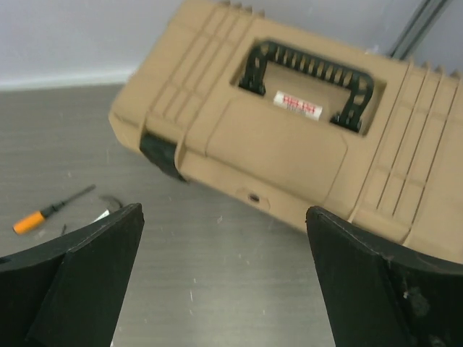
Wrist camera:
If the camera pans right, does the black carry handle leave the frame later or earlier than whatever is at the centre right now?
Later.

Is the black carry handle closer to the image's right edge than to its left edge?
Yes.

